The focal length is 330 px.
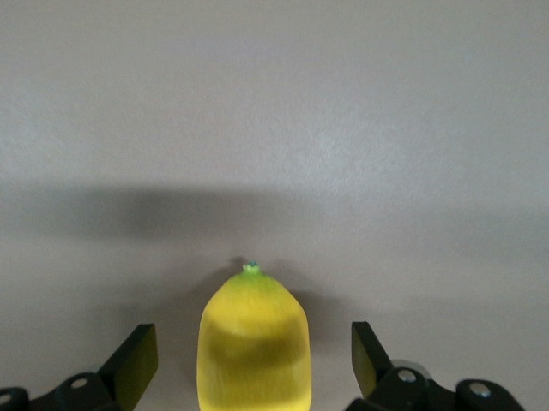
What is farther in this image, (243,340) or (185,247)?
(185,247)

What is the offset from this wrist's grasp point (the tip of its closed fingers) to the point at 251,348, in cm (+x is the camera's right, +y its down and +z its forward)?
(0.0, 0.3, -1.7)

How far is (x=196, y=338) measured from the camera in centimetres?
19.6

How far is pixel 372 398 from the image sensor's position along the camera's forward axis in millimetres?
90

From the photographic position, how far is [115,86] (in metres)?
0.185

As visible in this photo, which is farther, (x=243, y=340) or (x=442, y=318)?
(x=442, y=318)

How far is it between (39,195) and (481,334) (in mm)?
275

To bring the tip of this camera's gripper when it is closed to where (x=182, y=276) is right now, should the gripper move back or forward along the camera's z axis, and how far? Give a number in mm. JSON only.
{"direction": "forward", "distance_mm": 30}

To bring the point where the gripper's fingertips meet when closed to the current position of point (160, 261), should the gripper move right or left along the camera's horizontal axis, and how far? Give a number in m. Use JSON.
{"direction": "left", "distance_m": 0.056}

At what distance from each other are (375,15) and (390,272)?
149mm

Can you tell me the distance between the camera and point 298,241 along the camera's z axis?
19.4 centimetres

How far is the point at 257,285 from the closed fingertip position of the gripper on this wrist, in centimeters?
2.1

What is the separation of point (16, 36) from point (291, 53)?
0.151 metres

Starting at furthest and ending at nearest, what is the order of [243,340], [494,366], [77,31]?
[494,366]
[77,31]
[243,340]

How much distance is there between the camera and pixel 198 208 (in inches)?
7.52

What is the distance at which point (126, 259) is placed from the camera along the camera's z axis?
7.54 inches

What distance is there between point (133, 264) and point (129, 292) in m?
0.017

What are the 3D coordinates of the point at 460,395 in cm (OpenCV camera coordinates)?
(5.3, 5.5, 9.5)

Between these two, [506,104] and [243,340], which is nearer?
[243,340]

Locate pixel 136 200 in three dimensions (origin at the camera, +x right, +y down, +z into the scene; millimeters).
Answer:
(-80, -3, 190)

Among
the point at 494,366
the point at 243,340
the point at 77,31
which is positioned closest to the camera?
the point at 243,340

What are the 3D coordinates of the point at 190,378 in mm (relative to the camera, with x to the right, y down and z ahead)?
(-52, 103, 198)

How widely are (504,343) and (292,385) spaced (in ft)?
0.471

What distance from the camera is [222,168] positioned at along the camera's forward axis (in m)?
0.190

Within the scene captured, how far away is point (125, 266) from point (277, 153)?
110mm

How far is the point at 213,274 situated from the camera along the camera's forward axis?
19.4 centimetres

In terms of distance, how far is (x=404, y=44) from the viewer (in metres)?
0.189
